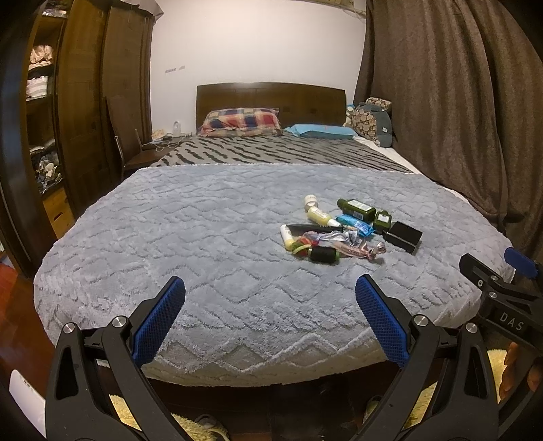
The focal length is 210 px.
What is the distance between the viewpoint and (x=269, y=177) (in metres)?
0.71

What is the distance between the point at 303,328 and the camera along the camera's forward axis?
255mm

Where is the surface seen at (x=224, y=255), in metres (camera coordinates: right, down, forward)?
(-0.084, 0.065, 0.360)

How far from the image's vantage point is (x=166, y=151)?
4.554 ft

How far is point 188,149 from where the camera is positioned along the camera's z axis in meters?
1.21

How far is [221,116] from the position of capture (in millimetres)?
1499

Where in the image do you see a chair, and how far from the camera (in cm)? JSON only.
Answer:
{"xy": [132, 149], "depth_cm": 135.8}

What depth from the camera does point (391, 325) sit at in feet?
0.23

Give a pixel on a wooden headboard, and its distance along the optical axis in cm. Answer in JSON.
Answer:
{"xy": [269, 101], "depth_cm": 174.4}

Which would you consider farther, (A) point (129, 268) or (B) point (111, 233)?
(B) point (111, 233)

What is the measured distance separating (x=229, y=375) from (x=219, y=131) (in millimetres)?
1577

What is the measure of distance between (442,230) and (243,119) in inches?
59.20

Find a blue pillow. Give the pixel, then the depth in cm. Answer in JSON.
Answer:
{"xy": [318, 132], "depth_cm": 153.2}

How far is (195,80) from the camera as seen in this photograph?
1609 mm

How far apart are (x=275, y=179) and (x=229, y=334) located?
537 millimetres

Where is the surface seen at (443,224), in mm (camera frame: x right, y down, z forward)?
(509, 17, 468)

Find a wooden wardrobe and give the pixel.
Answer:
(85, 101)

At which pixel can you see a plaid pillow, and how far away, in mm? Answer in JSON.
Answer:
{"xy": [240, 122], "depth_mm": 1501}

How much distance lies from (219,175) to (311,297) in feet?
1.81

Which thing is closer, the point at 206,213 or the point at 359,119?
the point at 206,213

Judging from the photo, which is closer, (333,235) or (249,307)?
(249,307)

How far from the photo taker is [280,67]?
1.63m
